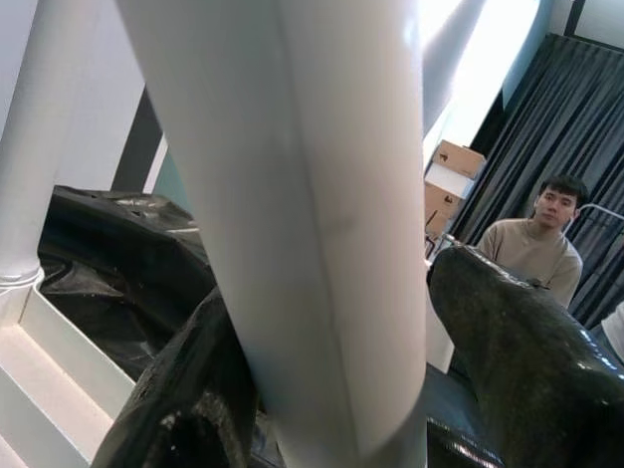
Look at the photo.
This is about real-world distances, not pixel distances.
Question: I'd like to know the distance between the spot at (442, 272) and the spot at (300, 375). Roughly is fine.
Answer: Close to 4 cm.

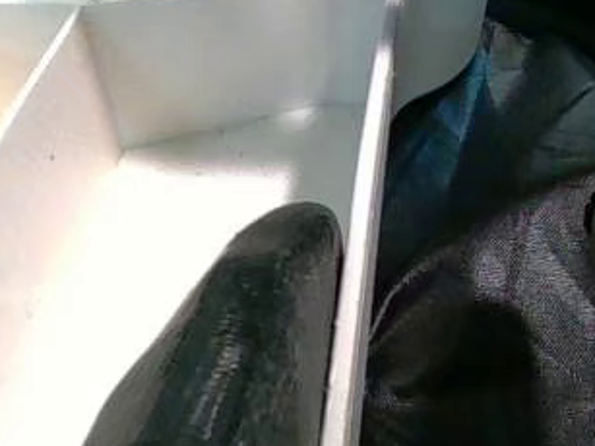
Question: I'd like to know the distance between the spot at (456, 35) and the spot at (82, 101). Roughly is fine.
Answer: Close to 7 cm.

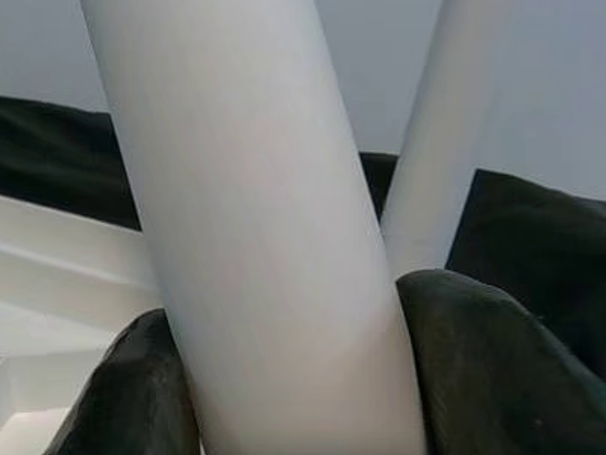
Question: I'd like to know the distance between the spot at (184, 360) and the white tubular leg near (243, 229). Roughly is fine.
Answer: Close to 2 cm.

